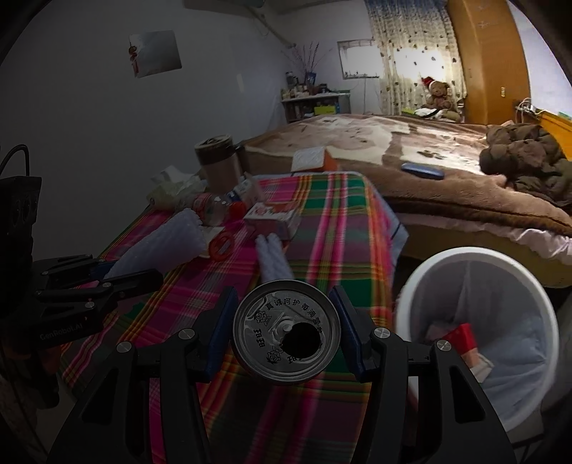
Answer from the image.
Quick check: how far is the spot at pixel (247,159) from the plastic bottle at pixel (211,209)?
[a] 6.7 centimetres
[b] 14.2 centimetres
b
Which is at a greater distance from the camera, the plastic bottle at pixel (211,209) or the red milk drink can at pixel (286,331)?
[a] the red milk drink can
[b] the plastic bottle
b
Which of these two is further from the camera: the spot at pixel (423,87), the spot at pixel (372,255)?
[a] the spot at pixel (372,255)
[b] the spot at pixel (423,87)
b
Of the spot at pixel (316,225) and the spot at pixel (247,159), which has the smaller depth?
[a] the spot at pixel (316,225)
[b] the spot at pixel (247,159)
a
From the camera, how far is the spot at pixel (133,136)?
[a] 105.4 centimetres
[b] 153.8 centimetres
a
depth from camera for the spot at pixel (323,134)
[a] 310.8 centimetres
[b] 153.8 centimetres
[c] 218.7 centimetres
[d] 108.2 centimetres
d
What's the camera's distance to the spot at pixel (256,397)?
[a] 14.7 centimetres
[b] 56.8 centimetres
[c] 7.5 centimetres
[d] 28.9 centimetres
a
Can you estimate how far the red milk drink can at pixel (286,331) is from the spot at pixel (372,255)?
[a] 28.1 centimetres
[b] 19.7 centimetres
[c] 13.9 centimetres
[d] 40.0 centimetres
b
